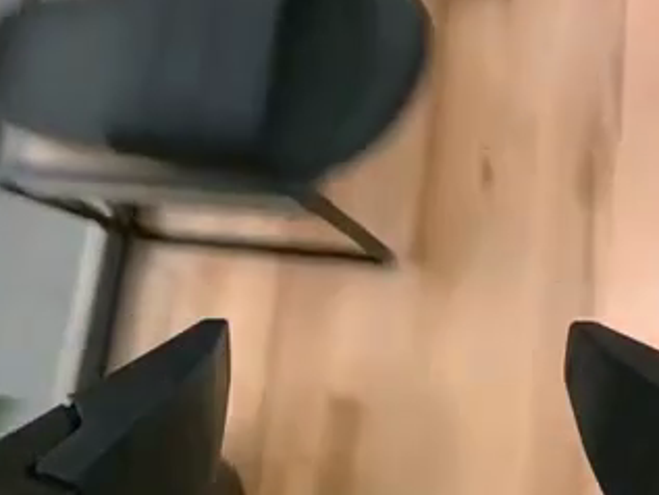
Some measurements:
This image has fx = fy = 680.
Operator: what's the real distance the spot at column 626, row 113 to the spot at column 250, row 129
[millimeters]
Robot: 276 millimeters.
Operator: Please tell me the depth of the spot at column 250, row 129 as seen from the camera. [millimeters]
Robot: 305 millimeters.
Operator: How far away from the viewer does the spot at column 466, row 123 sit? [millimeters]
Robot: 480 millimeters.
Operator: How far into the scene is the spot at column 626, row 113, counting from the camera? [millimeters]
Robot: 445 millimeters.
Operator: How far does the spot at column 450, row 134 lie from the point of view of this shot? [millimeters]
Robot: 482 millimeters.
Operator: From this vantage point, how far off is the spot at column 21, row 213? [millimeters]
Robot: 1751 millimeters.
Operator: Report the depth value at the spot at column 325, row 252. [millimeters]
Robot: 496 millimeters.
Operator: The spot at column 450, row 134 to the spot at column 325, row 252, how far? [millimeters]
Robot: 125 millimeters.
